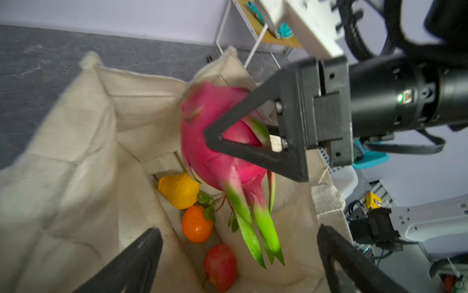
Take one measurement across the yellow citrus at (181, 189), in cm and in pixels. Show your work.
Actual size ~ 7.5 cm
Edges: (167, 175), (194, 203)
Size in pixels = sqrt((194 - 167)**2 + (203 - 175)**2) = 39 px
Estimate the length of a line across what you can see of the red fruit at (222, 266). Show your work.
Actual size ~ 5.7 cm
Edges: (207, 275), (236, 260)
Size in pixels = sqrt((236 - 207)**2 + (275 - 260)**2) = 33 px
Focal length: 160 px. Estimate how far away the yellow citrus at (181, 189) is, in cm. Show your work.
Distance from the camera = focal length * actual size / size in pixels = 160 * 7.5 / 39 = 30.8 cm
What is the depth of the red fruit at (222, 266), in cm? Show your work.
Distance from the camera = focal length * actual size / size in pixels = 160 * 5.7 / 33 = 27.6 cm
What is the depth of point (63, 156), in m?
0.103
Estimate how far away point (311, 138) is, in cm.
9.7
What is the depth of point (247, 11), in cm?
51.1
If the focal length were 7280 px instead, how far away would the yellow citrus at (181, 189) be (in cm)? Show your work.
Distance from the camera = focal length * actual size / size in pixels = 7280 * 7.5 / 39 = 1400.0 cm
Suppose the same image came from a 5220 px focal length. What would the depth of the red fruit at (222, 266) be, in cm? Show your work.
Distance from the camera = focal length * actual size / size in pixels = 5220 * 5.7 / 33 = 901.6 cm
